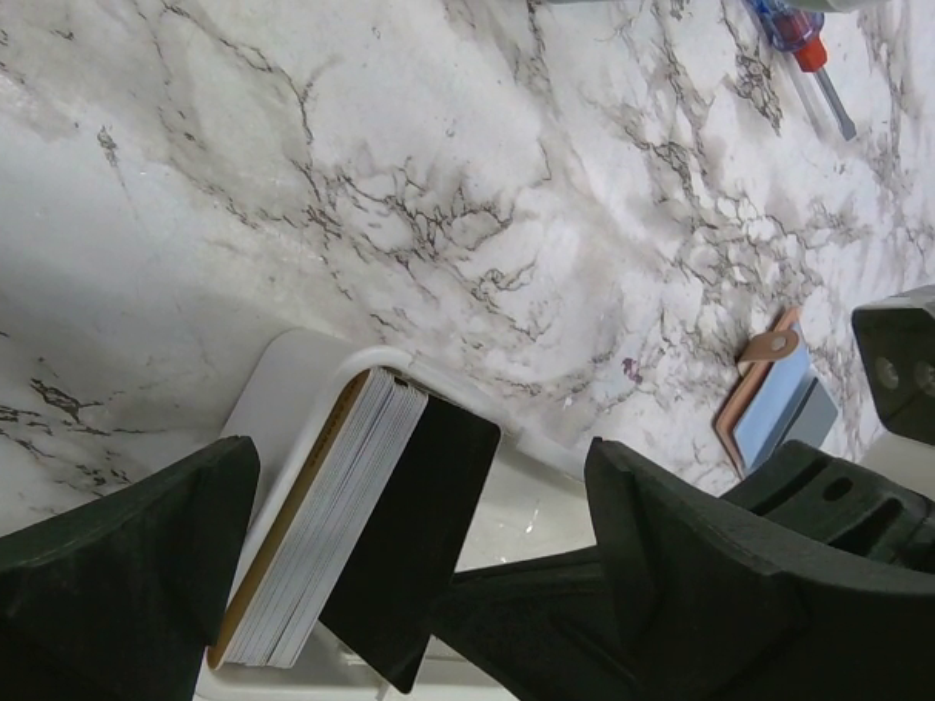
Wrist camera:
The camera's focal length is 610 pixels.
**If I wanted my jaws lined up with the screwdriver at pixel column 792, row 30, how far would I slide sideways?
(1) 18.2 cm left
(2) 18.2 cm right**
2

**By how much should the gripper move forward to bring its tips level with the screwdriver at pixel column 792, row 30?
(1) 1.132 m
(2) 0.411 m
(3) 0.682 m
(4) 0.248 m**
4

